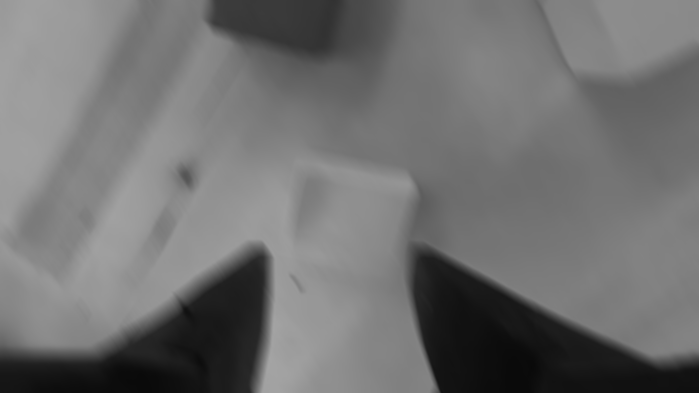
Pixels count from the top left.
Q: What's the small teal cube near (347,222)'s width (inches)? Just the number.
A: 1
